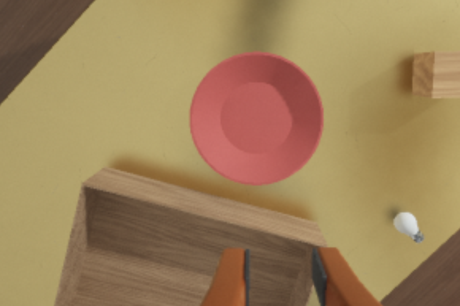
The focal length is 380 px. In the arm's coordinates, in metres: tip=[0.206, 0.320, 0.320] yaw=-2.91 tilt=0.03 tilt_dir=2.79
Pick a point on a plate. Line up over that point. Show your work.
Plate: at (256, 118)
Going straight down, the gripper lands at: (252, 126)
Offset right in the picture ≈ 0.004 m
Offset up in the picture ≈ 0.010 m
Picture right, in the arm's axes = (cos(yaw), sin(yaw)) = (cos(-2.91), sin(-2.91)) = (-0.973, -0.230)
Picture up, in the arm's axes = (-sin(yaw), cos(yaw)) = (0.230, -0.973)
Move = offset right × picture right + offset up × picture up = 0.004 × (-0.973, -0.230) + 0.010 × (0.230, -0.973) = (-0.002, -0.011) m
Target = tip + move = (0.206, 0.320) + (-0.002, -0.011) = (0.204, 0.309) m
Length of the move = √((-0.002)² + (-0.011)²) = 0.011 m
Lined up already (within 0.02 m)? 0.011 < 0.02, so yes
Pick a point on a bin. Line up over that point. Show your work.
Bin: at (170, 267)
Going straight down, the gripper lands at: (252, 126)
Offset right in the picture ≈ -0.100 m
Offset up in the picture ≈ -0.176 m
Picture right, in the arm's axes = (cos(yaw), sin(yaw)) = (cos(-2.91), sin(-2.91)) = (-0.973, -0.230)
Picture up, in the arm's axes = (-sin(yaw), cos(yaw)) = (0.230, -0.973)
Move = offset right × picture right + offset up × picture up = -0.100 × (-0.973, -0.230) + (-0.176) × (0.230, -0.973) = (0.057, 0.194) m
Target = tip + move = (0.206, 0.320) + (0.057, 0.194) = (0.263, 0.514) m
Length of the move = √(0.057² + 0.194²) = 0.202 m
Lined up already (within 0.02 m)? 0.202 ≥ 0.02, so no
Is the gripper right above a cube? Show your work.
Cube: at (446, 73)
Going straight down, the gripper lands at: (252, 126)
Offset right in the picture ≈ 0.202 m
Offset up in the picture ≈ 0.063 m
Picture right, in the arm's axes = (cos(yaw), sin(yaw)) = (cos(-2.91), sin(-2.91)) = (-0.973, -0.230)
Picture up, in the arm's axes = (-sin(yaw), cos(yaw)) = (0.230, -0.973)
Move = offset right × picture right + offset up × picture up = 0.202 × (-0.973, -0.230) + 0.063 × (0.230, -0.973) = (-0.182, -0.108) m
Target = tip + move = (0.206, 0.320) + (-0.182, -0.108) = (0.024, 0.212) m
Length of the move = √((-0.182)² + (-0.108)²) = 0.212 m
Lined up (within 0.02 m)? 0.212 ≥ 0.02, so no
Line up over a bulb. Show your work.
Bulb: at (408, 225)
Going straight down, the gripper lands at: (252, 126)
Offset right in the picture ≈ 0.186 m
Offset up in the picture ≈ -0.116 m
Picture right, in the arm's axes = (cos(yaw), sin(yaw)) = (cos(-2.91), sin(-2.91)) = (-0.973, -0.230)
Picture up, in the arm's axes = (-sin(yaw), cos(yaw)) = (0.230, -0.973)
Move = offset right × picture right + offset up × picture up = 0.186 × (-0.973, -0.230) + (-0.116) × (0.230, -0.973) = (-0.208, 0.070) m
Target = tip + move = (0.206, 0.320) + (-0.208, 0.070) = (-0.002, 0.390) m
Length of the move = √((-0.208)² + 0.070²) = 0.219 m
Lined up already (within 0.02 m)? 0.219 ≥ 0.02, so no
